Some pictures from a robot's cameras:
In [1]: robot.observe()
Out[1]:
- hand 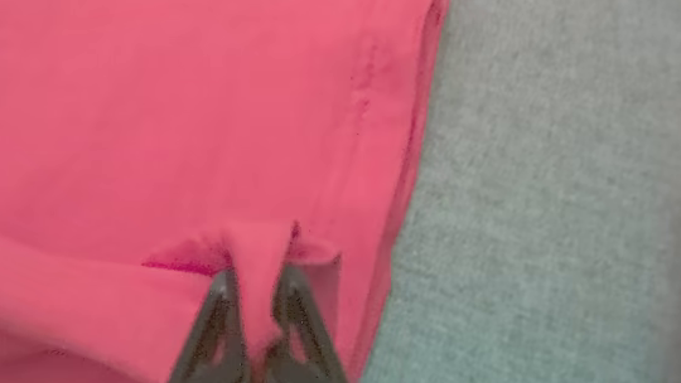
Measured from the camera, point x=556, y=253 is 0.149 metres away.
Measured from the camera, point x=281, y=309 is 0.092 metres away.
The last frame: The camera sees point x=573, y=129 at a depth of 0.169 metres.
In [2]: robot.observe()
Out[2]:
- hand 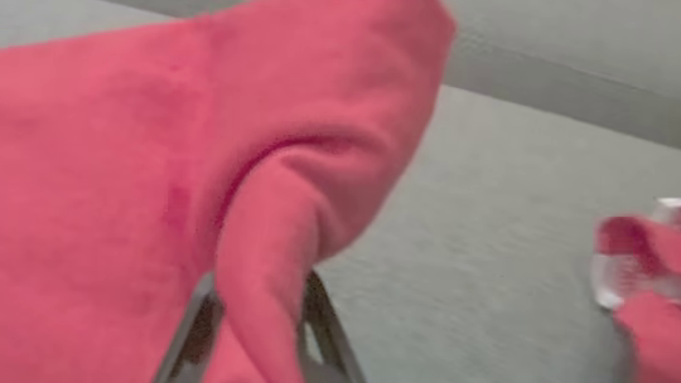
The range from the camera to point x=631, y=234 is 0.211 metres.
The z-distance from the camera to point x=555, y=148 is 0.292 metres.
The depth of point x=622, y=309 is 0.186 metres.
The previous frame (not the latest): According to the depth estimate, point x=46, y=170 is 0.140 metres from the camera.
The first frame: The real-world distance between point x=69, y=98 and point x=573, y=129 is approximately 0.128 metres.
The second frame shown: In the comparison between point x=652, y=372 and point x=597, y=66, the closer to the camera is point x=652, y=372.
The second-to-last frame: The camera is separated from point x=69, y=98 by 0.152 metres.
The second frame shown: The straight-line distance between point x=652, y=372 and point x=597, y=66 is 0.334 metres.
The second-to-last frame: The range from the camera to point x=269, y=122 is 0.155 metres.
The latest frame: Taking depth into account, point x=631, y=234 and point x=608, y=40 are 0.295 metres apart.
